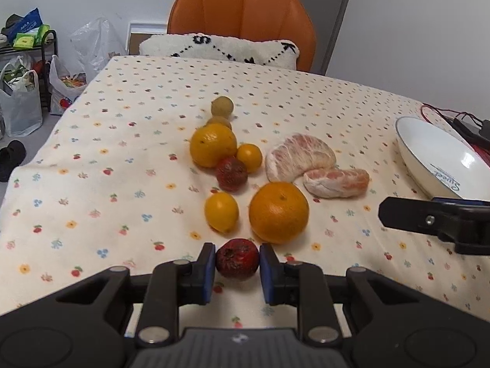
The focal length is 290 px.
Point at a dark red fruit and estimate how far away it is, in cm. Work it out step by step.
Location: (237, 257)
Edge pixels: (233, 278), (241, 238)
Span in the image = √((241 - 233)² + (278 - 238)²) = 41 px
Real span ≈ 2.2 cm
Depth = focal length · real span / span in the image = 290 · 2.2 / 41 = 15.6 cm
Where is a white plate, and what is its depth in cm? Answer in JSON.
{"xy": [444, 166], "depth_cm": 35.3}
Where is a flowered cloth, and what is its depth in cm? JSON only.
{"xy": [114, 189], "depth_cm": 20.7}
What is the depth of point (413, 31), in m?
1.12
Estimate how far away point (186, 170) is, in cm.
23.6
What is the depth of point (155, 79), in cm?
38.0
